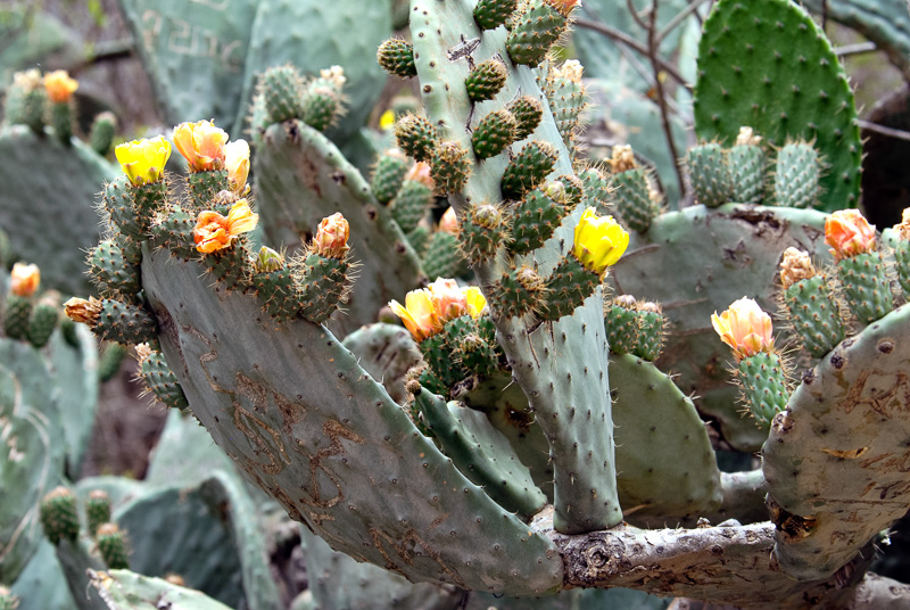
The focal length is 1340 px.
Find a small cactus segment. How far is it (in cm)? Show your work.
Pixel: (481, 454)
Edge pixels: (420, 392), (537, 511)
Size in the image = sqrt((537 - 420)^2 + (511 - 392)^2) = 167 px
True size: about 14.6 cm
Depth = focal length * true size / size in the image = 1340 * 14.6 / 167 = 117.1 cm
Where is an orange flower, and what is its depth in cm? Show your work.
Pixel: (223, 227)
Edge pixels: (195, 240), (257, 214)
Size in the image = sqrt((257 - 195)^2 + (240 - 214)^2) = 67 px
True size: about 5.0 cm
Depth = focal length * true size / size in the image = 1340 * 5.0 / 67 = 100.0 cm
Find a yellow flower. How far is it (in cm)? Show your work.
Pixel: (598, 241)
Edge pixels: (592, 207), (602, 273)
Size in the image = sqrt((602 - 592)^2 + (273 - 207)^2) = 67 px
True size: about 5.1 cm
Depth = focal length * true size / size in the image = 1340 * 5.1 / 67 = 102.0 cm
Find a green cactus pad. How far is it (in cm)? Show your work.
Pixel: (337, 435)
Edge pixels: (146, 288), (542, 592)
Size in the image = sqrt((542 - 146)^2 + (592 - 288)^2) = 499 px
True size: about 39.3 cm
Depth = focal length * true size / size in the image = 1340 * 39.3 / 499 = 105.5 cm
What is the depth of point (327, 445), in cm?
105.1
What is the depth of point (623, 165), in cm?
149.0
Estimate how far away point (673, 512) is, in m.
1.257
